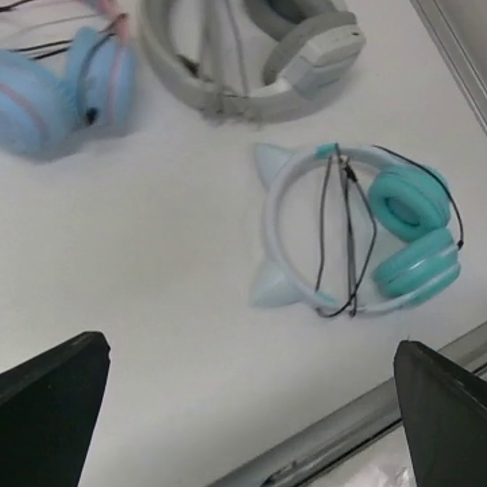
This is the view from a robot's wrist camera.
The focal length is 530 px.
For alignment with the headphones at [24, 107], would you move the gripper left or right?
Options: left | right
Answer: left
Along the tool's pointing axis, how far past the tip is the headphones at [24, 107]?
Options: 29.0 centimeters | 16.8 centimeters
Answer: 29.0 centimeters
